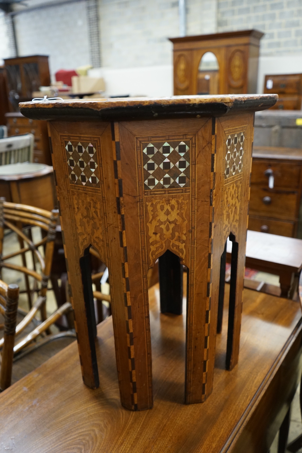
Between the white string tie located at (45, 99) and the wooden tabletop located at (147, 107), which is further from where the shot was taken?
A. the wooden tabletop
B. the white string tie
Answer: B. the white string tie
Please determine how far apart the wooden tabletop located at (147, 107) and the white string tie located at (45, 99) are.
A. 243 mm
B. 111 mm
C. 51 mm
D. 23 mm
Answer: A. 243 mm
